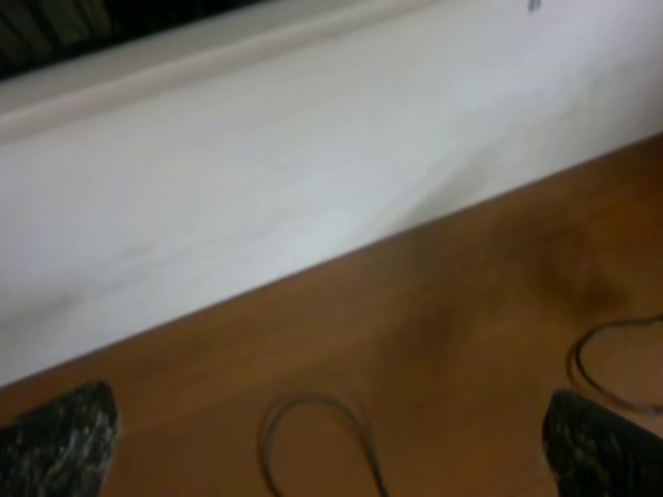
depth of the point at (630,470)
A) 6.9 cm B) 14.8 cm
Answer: A
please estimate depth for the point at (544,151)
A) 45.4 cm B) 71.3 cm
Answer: B
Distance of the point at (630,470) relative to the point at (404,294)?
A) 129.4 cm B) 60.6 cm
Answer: B
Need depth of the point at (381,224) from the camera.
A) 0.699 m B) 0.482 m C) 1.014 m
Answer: A
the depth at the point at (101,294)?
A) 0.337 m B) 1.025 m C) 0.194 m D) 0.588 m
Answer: D
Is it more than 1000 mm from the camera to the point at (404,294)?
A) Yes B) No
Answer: B
